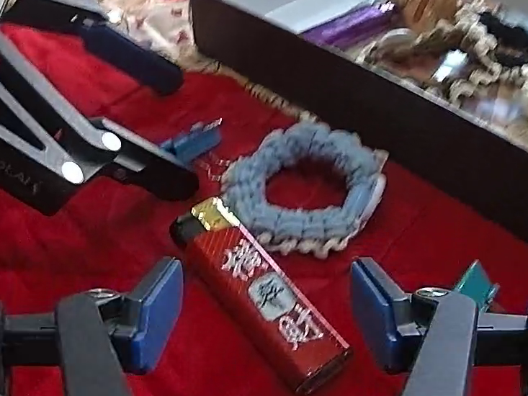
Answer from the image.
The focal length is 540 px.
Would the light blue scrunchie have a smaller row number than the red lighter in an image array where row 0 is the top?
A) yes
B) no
A)

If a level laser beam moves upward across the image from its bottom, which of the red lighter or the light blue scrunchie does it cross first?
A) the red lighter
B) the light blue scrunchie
A)

